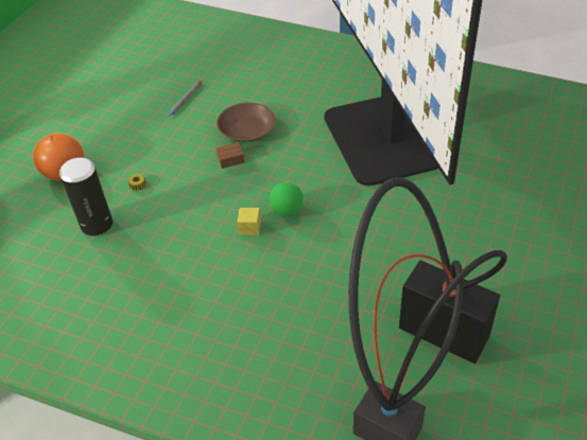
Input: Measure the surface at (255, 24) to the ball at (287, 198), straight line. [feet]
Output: 1.9 ft
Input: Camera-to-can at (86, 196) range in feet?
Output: 3.9 ft
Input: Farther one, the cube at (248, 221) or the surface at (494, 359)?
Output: the cube at (248, 221)
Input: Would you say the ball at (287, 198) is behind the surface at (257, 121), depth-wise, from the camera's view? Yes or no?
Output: no
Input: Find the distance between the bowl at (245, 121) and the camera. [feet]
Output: 4.7 ft
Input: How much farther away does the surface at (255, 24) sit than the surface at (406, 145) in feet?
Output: 1.0 ft
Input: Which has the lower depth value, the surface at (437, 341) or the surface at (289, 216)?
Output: the surface at (437, 341)
